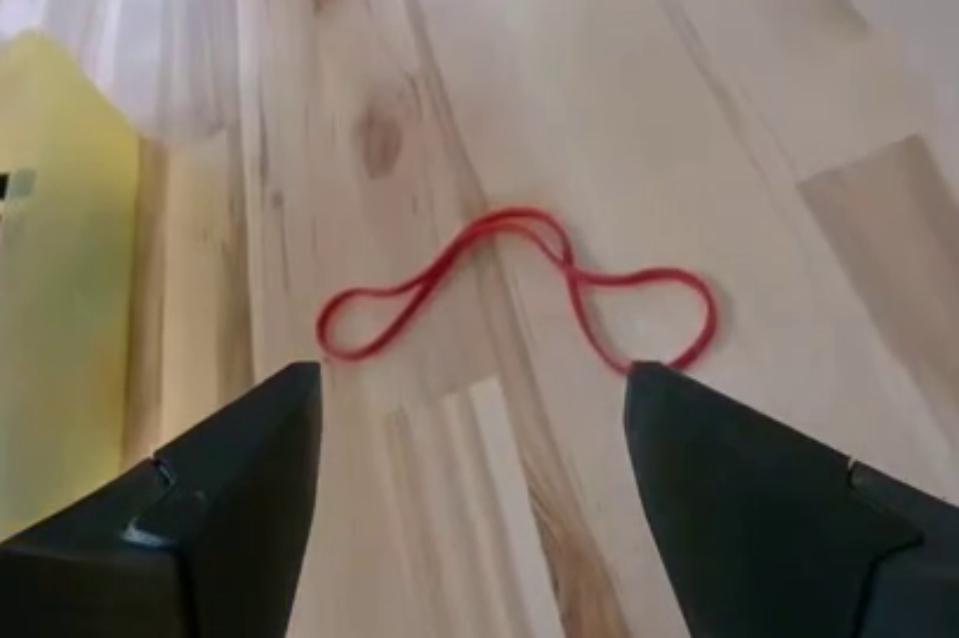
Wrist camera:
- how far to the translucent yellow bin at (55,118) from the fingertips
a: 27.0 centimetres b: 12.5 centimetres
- a
